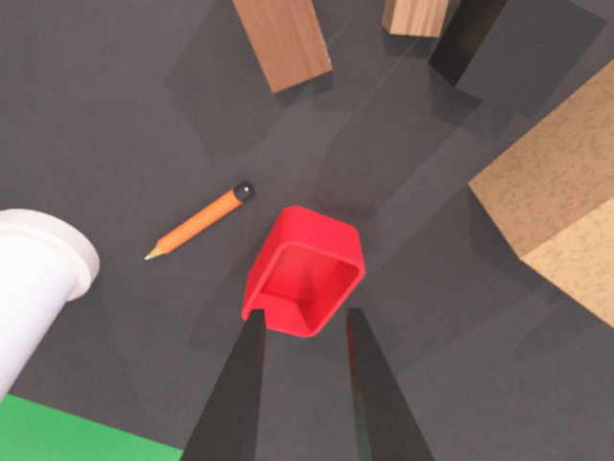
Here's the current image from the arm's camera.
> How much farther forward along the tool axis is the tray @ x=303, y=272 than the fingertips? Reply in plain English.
Projected onto the approach axis, the distance from the fingertips to the tray comes to 16 centimeters.
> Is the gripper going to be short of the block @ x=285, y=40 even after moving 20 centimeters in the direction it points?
No.
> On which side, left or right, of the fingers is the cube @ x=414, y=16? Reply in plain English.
Relative to the gripper, the cube @ x=414, y=16 is on the right.
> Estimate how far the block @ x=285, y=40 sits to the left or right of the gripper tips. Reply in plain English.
To line the gripper up with the block @ x=285, y=40, it needs to move 1 centimeter left.
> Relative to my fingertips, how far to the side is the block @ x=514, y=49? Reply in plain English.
I need to move sideways to line up with the block @ x=514, y=49, and the move is 10 centimeters right.
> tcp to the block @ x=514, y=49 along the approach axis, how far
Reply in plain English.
For the fingertips to be even with the block @ x=514, y=49, the arm must advance 11 centimeters.
